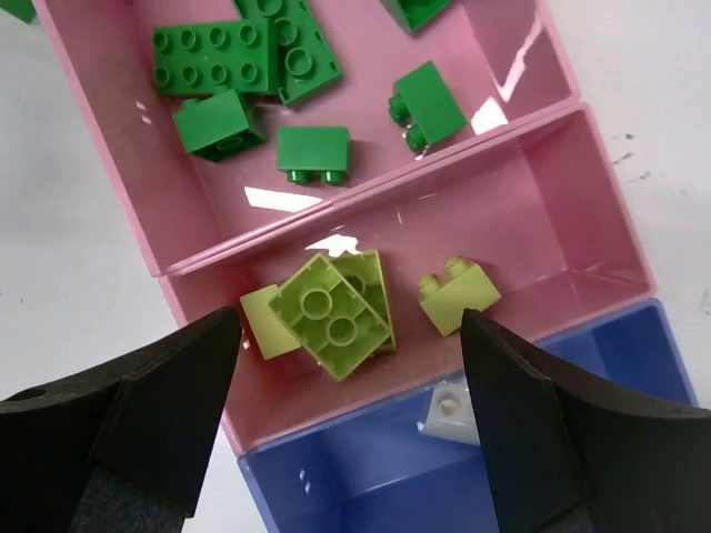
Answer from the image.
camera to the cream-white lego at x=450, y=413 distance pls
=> ~21.0 cm
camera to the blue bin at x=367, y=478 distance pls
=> ~23.5 cm
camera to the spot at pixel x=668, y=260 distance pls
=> ~22.2 cm
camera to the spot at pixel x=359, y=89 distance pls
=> ~21.9 cm
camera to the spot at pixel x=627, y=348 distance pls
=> ~18.8 cm
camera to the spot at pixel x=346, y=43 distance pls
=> ~21.8 cm
